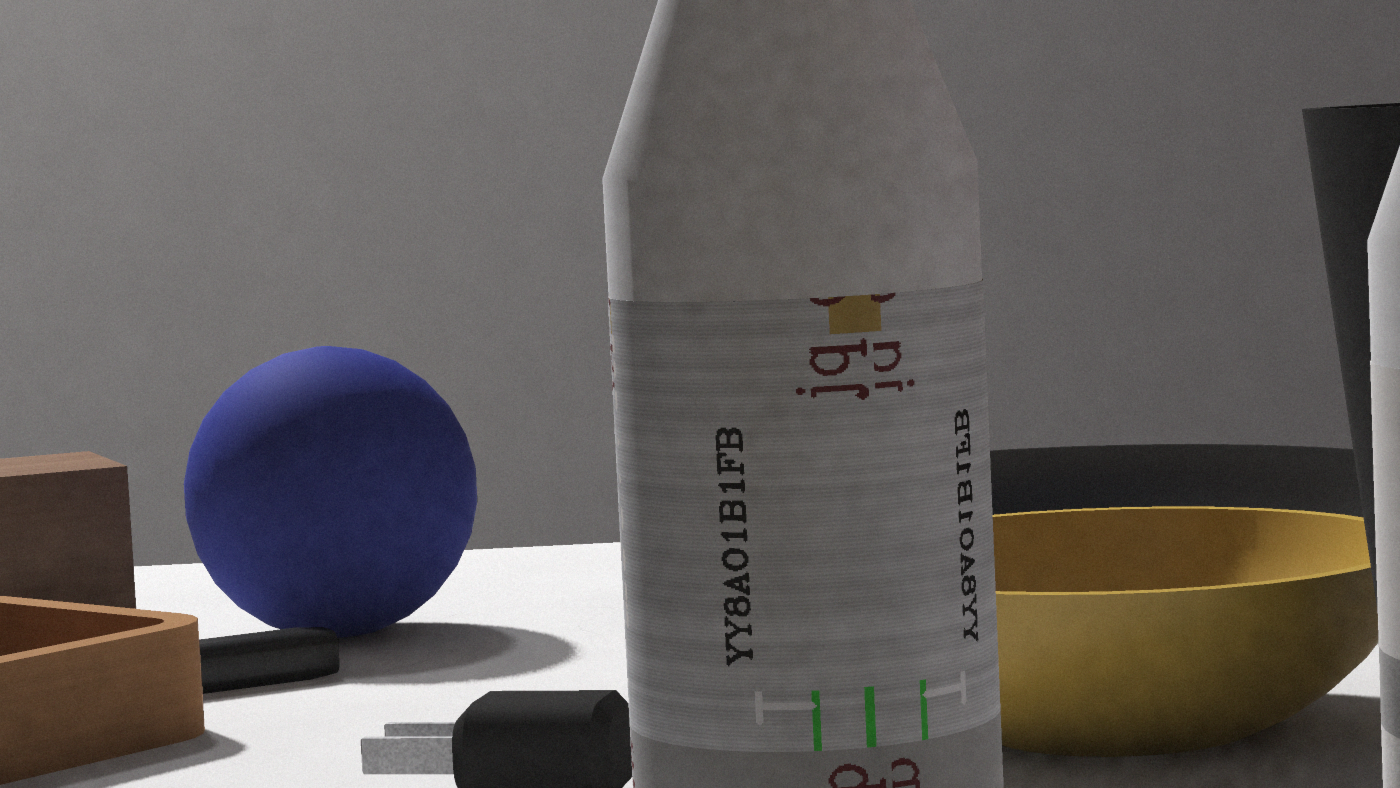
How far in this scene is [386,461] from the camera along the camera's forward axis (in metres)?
0.705

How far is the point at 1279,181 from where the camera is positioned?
3712 millimetres

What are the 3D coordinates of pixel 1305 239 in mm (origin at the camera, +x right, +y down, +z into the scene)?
(704, -180, 3724)

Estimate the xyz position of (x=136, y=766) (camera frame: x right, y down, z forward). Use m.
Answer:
(-0.105, 0.069, 0.597)

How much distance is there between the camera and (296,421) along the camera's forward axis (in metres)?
0.705

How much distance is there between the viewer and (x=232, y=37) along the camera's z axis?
3453 millimetres

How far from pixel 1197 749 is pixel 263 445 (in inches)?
9.33

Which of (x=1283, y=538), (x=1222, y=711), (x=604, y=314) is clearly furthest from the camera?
(x=604, y=314)

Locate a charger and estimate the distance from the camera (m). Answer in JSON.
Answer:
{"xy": [515, 742], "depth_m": 0.538}

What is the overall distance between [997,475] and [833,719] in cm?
45.5

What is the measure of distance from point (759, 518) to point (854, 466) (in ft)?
0.044

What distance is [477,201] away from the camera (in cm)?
352.1

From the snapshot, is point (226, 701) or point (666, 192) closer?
point (666, 192)

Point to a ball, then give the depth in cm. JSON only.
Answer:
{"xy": [330, 491], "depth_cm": 70.1}

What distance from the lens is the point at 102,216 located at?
343.9 centimetres

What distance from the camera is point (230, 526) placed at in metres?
0.707

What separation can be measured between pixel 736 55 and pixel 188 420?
10.259 feet

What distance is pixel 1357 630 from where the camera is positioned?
0.550 m

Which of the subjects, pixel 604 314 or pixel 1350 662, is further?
pixel 604 314
